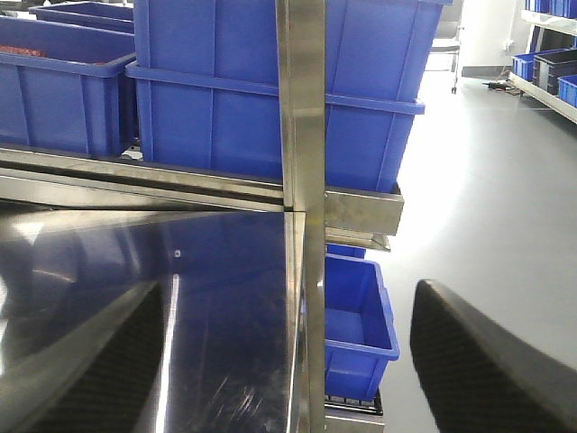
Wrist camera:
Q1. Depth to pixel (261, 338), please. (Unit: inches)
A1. Roughly 18.3 inches.

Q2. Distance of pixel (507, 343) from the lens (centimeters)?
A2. Close to 8.6 centimeters.

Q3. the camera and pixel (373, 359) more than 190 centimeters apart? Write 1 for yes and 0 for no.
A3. 0

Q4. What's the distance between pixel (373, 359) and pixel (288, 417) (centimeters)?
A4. About 72.3 centimeters apart.

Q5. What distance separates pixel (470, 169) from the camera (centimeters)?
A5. Depth: 311.6 centimeters.

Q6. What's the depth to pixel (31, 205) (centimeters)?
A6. The camera is 76.6 centimeters from pixel (31, 205).

